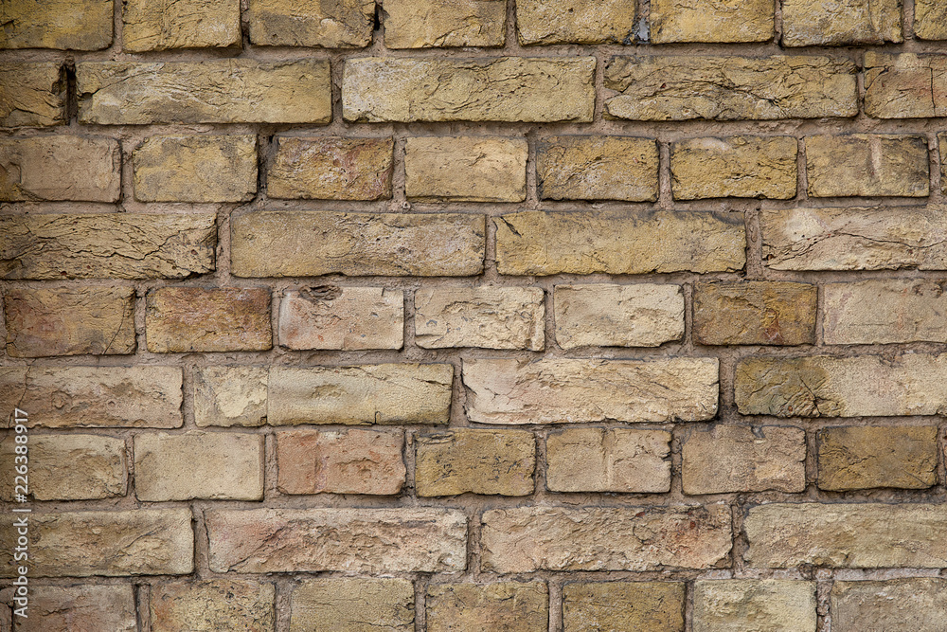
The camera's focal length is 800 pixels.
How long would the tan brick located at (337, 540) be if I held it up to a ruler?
around 25.0 centimeters
